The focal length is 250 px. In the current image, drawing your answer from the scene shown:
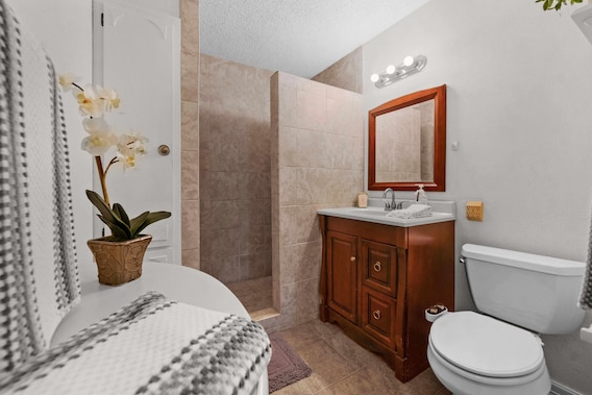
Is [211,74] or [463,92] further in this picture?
[211,74]

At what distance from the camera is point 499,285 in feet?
4.19

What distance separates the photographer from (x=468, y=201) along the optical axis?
1.56 m

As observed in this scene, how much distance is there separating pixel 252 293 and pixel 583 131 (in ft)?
8.08

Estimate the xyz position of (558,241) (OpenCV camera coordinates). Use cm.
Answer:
(126, 21, 124)

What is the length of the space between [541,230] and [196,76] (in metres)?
1.96

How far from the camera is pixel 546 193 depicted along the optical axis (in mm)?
1266

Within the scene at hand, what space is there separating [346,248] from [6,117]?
172cm

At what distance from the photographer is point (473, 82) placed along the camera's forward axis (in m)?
1.52

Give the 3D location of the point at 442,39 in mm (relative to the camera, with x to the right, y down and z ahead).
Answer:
(982, -1068, 1669)

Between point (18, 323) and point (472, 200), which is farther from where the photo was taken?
point (472, 200)

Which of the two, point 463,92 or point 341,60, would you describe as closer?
point 463,92

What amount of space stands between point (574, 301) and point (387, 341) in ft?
2.82

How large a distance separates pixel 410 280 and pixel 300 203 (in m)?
0.88

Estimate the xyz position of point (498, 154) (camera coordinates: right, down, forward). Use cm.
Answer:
(114, -24, 143)

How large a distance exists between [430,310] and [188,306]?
133 cm

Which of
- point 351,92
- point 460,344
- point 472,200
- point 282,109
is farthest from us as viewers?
point 351,92

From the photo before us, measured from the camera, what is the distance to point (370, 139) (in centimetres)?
218

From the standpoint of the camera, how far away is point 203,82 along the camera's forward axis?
7.97 feet

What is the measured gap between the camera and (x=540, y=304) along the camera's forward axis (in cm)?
115

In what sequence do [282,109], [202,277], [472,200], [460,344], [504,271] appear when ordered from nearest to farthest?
[202,277] → [460,344] → [504,271] → [472,200] → [282,109]

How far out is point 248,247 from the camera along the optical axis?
280 cm

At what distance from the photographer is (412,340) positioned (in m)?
1.44
